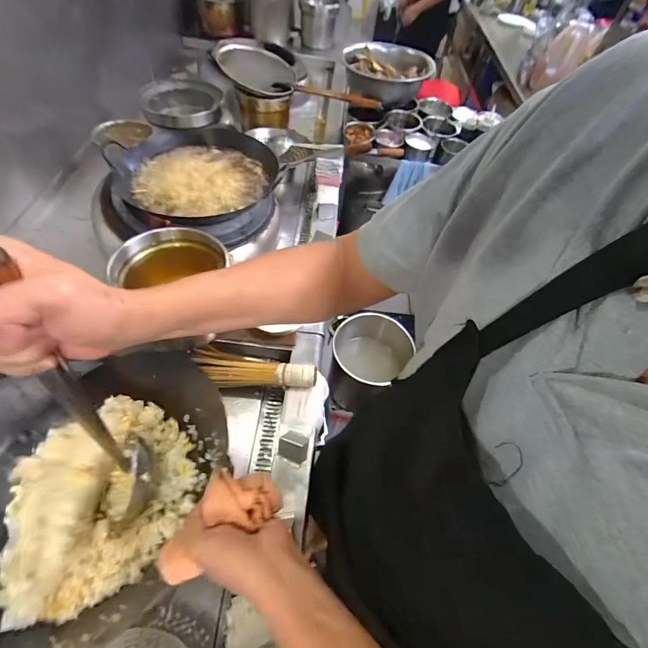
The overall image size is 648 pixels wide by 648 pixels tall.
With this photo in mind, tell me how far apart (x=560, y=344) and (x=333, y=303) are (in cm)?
24.9

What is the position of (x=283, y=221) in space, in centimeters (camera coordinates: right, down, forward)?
(-13.5, -33.8, 115.9)

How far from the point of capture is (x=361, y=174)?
1577 millimetres

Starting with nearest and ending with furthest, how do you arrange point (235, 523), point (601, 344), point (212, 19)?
1. point (601, 344)
2. point (235, 523)
3. point (212, 19)

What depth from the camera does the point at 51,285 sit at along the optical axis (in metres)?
0.214

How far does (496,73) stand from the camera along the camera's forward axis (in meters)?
2.065

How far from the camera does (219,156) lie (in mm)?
1054

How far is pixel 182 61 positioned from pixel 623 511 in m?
2.314

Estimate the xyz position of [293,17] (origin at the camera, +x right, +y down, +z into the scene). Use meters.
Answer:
(-0.150, -1.508, 1.723)

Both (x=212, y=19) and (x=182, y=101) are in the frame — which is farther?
(x=212, y=19)

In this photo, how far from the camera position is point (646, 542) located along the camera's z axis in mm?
145

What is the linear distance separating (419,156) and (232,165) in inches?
27.90

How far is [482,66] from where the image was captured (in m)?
2.075

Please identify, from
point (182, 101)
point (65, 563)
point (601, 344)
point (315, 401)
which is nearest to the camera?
point (601, 344)

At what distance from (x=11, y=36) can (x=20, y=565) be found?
1.691 meters

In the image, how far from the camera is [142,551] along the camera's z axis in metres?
0.485

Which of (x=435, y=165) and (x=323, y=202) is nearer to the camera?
(x=323, y=202)

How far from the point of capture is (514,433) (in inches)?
8.11

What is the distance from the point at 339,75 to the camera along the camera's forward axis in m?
1.659

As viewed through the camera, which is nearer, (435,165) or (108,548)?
(108,548)

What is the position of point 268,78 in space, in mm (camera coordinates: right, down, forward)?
(-215, -952, 1355)

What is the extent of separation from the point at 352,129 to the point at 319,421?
1076 mm

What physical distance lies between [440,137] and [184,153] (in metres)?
0.918
